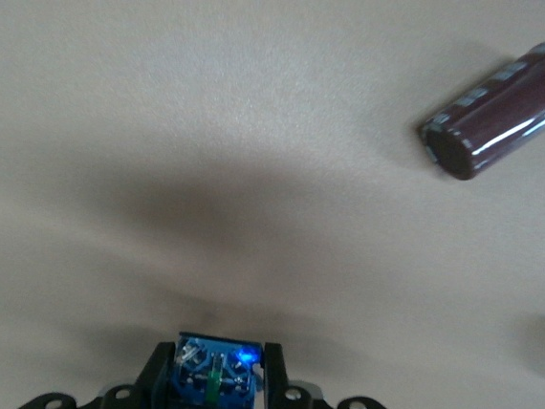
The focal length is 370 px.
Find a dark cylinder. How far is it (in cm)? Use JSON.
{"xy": [491, 128], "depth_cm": 13.6}
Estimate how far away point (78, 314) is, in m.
0.179
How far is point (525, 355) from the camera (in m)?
0.186
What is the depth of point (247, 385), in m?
0.137
